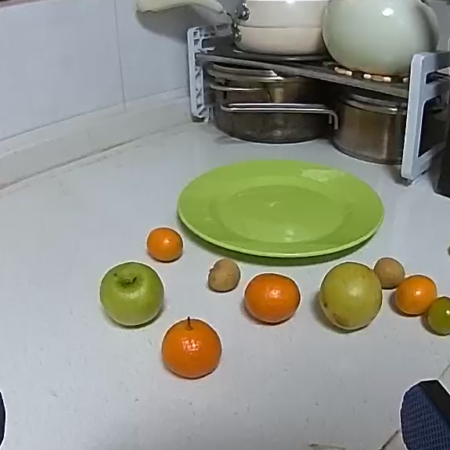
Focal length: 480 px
From the camera's view, to reach the green plate at (253, 207), which way must the green apple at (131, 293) travel horizontally? right
Is the green apple at a smaller or larger distance from the camera than the green plate at (253, 207)? Say closer or farther. closer
To put the green apple at the green plate at (253, 207), which way in the frame must it move? Answer with up or down. up
Is the green apple narrower than 0.088 meters or not? yes
